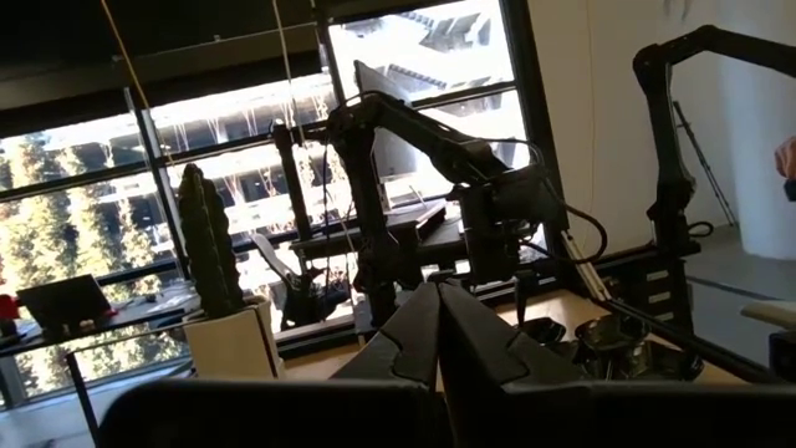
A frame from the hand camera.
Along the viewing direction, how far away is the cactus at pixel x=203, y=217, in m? about 0.580 meters
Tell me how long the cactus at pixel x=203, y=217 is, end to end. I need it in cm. about 22.9 centimeters
